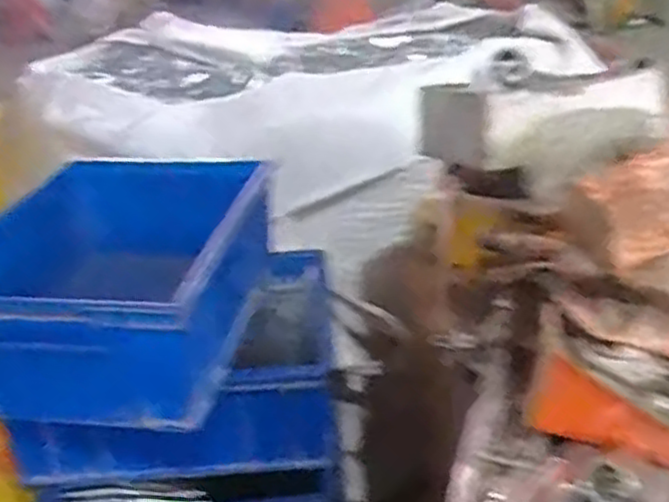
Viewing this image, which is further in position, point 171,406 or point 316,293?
point 316,293

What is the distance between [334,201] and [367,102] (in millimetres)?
199

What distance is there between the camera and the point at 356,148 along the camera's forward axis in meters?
1.004

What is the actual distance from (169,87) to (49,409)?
92.8cm

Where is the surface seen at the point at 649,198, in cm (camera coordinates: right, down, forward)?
(19.2, -3.2, 47.3)

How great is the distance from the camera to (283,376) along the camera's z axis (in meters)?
0.738

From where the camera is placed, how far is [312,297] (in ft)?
3.149

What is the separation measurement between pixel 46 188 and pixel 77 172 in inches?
1.51

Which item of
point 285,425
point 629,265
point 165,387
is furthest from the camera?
point 285,425

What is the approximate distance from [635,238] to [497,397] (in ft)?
0.504

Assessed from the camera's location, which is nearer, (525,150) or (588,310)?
(588,310)

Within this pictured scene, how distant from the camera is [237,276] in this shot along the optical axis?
788 mm

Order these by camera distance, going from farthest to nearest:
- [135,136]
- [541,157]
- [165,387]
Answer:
[135,136], [165,387], [541,157]

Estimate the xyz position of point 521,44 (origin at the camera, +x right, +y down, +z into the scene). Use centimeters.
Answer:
(29.0, -32.1, 119.8)

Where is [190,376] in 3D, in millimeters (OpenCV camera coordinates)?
(-132, 115, 693)

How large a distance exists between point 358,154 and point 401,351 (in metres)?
0.297

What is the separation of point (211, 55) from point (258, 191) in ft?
2.721

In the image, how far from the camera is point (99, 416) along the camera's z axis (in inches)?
27.16

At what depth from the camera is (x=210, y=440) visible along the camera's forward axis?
0.750 metres

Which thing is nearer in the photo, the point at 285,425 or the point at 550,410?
the point at 550,410

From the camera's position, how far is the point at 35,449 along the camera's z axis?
73.4cm

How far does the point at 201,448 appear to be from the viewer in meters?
0.749

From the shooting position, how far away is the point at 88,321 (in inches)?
24.03
